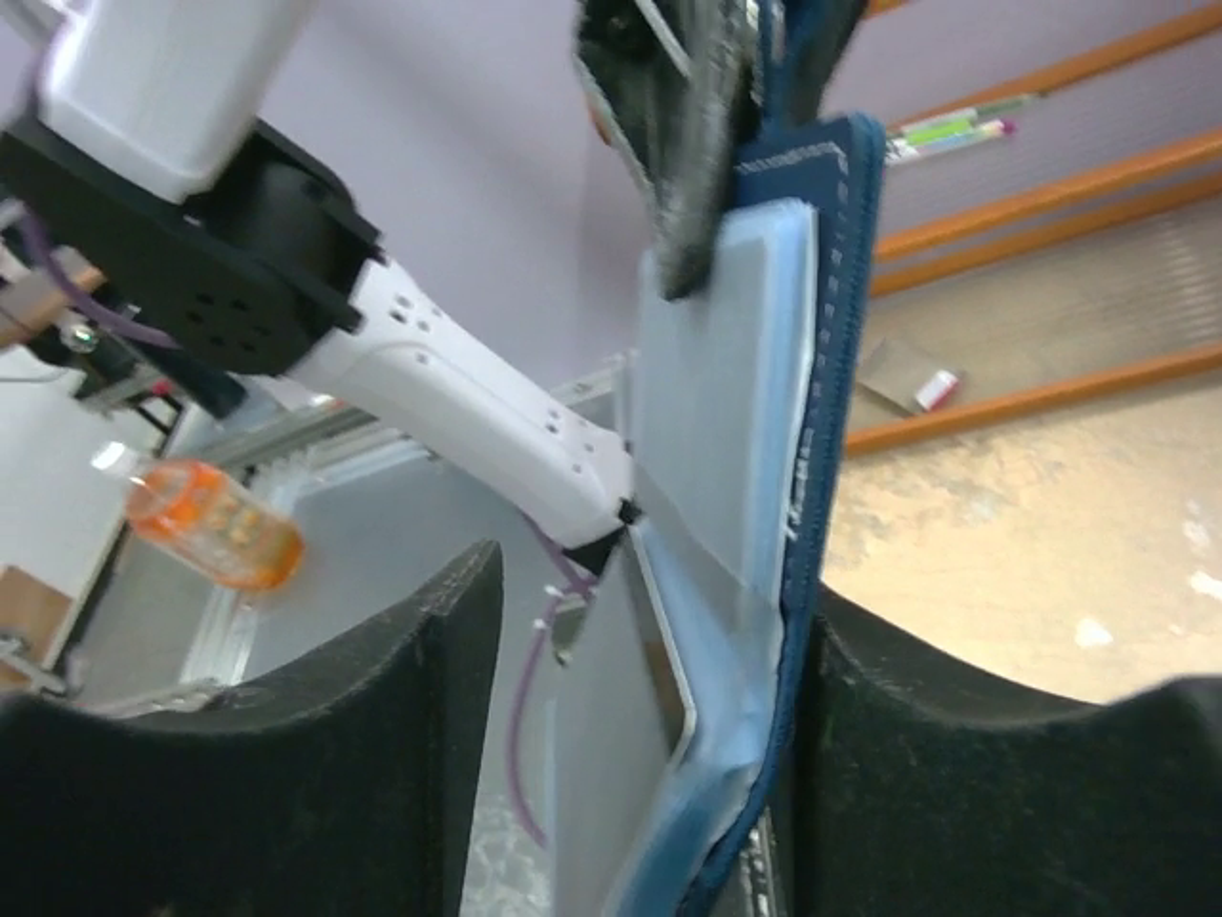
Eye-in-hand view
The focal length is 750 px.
How long is the orange bottle @ x=188, y=507 from one end to the other?
[A] 52 inches [B] 8 inches [C] 15 inches [D] 28 inches
=> B
Across, is the orange bottle @ x=188, y=507 bigger than 6 inches?
[A] No [B] Yes
=> A
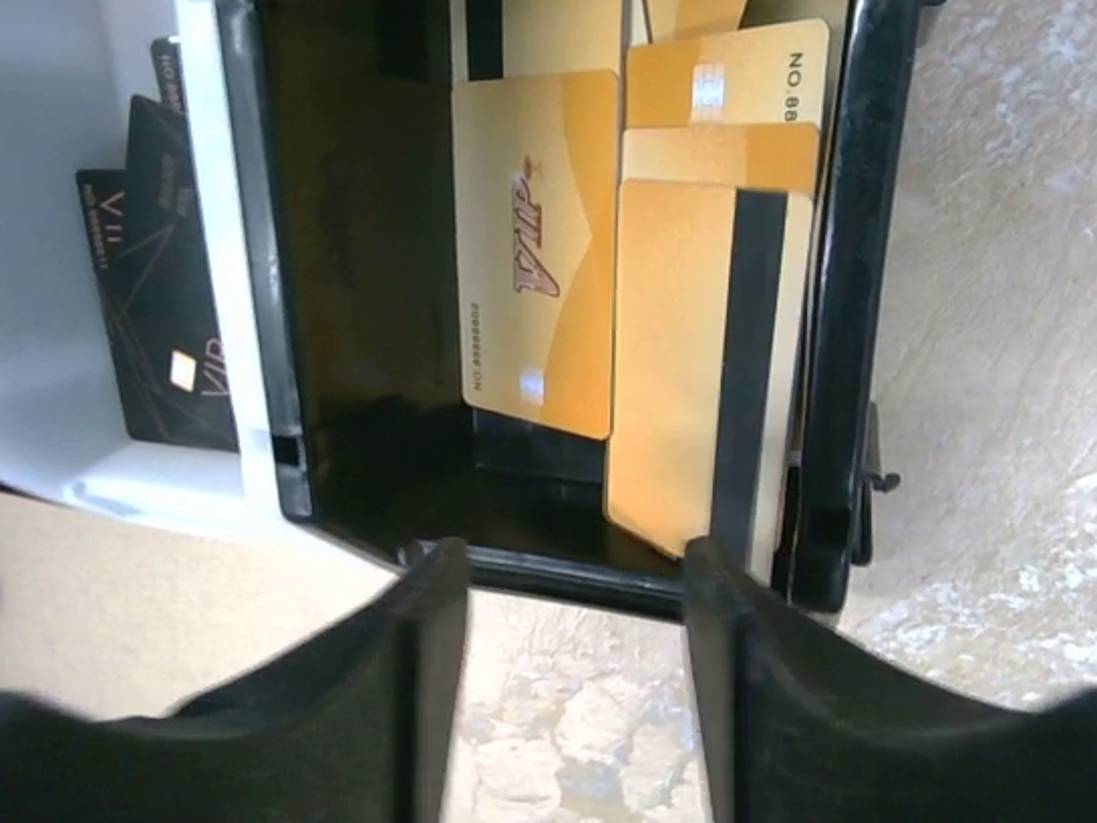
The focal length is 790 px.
How long is the tan card @ x=534, y=135 from one end to the other?
[A] 2 inches [B] 10 inches [C] 6 inches [D] 3 inches
=> D
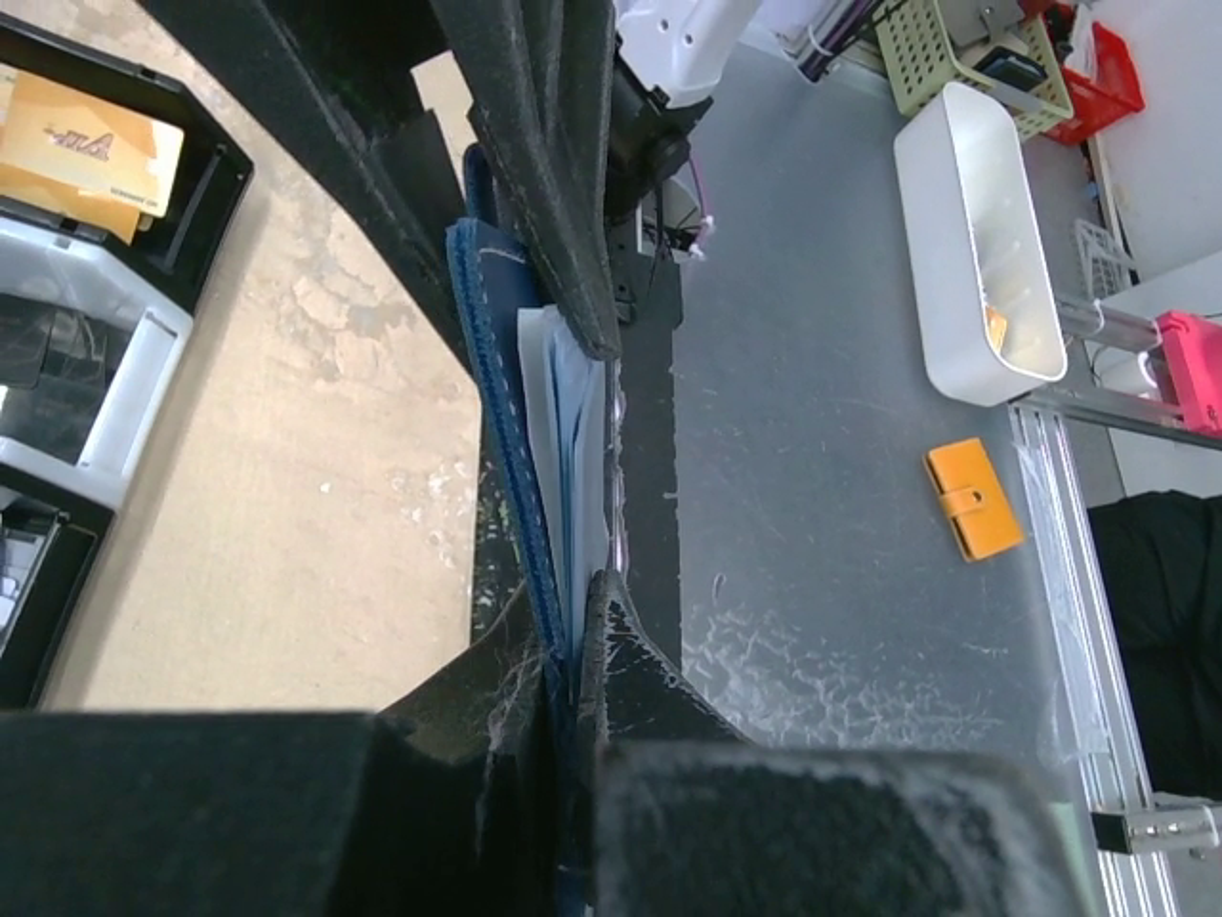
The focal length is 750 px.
How long is the card holder @ x=974, y=501 from one end to the other?
[A] 4 inches [B] 2 inches
=> A
